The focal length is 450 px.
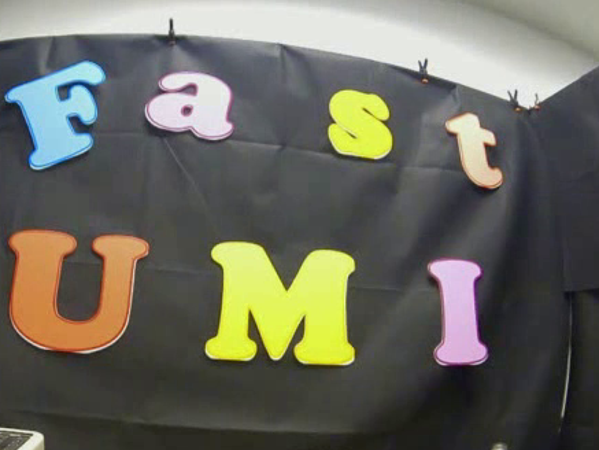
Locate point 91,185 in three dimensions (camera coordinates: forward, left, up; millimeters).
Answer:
(887, 446, 113)

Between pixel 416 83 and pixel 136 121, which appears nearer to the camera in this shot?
pixel 136 121

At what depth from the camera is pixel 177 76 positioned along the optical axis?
1.08m

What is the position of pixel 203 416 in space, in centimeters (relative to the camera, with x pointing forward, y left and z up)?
(76.4, 17.3, -42.2)

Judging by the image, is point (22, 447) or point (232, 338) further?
point (232, 338)

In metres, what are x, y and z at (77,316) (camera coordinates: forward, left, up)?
(0.777, 0.442, -0.201)

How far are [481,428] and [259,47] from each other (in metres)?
1.28

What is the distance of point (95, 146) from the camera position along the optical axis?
926 mm

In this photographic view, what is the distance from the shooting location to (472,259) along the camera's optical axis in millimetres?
1101

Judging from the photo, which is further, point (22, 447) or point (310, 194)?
point (310, 194)

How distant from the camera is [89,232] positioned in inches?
33.41

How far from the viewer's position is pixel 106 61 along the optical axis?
1.03 meters

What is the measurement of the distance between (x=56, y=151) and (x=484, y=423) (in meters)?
1.27

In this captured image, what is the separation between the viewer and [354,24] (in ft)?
4.87

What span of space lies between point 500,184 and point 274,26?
86.3 cm

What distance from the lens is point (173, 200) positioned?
37.02 inches

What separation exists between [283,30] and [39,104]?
813mm

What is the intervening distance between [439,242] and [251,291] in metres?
0.53

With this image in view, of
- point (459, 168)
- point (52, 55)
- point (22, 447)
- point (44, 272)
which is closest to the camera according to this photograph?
point (22, 447)

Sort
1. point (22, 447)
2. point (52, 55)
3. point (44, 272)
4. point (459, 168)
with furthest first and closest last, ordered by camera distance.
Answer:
point (459, 168) > point (52, 55) > point (44, 272) > point (22, 447)

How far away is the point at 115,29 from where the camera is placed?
44.84 inches

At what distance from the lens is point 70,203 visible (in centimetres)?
85.6

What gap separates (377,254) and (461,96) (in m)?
0.72
